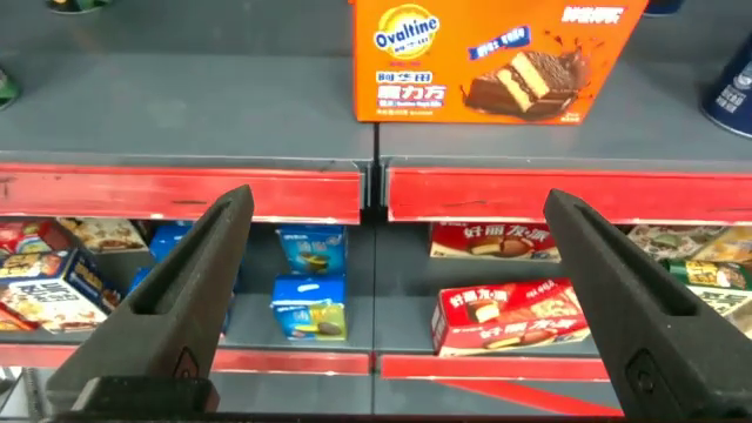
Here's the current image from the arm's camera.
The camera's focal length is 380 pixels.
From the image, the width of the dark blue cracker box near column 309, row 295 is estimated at 9 centimetres.
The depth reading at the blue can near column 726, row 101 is 28 centimetres.
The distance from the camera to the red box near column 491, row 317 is 50 centimetres.
